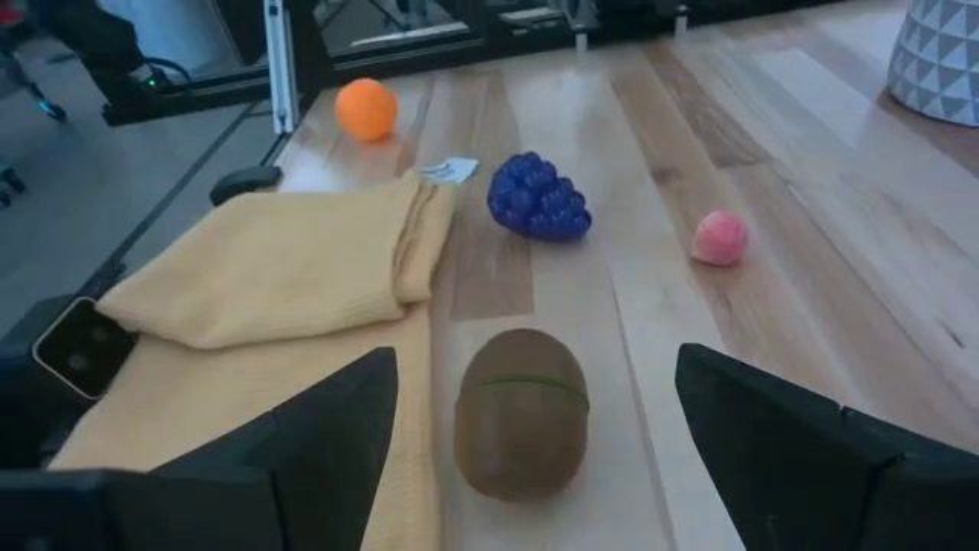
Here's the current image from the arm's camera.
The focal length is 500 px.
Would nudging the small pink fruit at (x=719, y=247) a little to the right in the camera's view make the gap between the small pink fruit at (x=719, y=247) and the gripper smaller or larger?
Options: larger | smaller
larger
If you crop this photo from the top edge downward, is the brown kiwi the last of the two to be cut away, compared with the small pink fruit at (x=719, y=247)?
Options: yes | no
yes
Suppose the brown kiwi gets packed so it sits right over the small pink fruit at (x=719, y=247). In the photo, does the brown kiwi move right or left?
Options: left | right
right
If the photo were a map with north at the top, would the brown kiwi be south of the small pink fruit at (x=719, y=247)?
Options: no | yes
yes
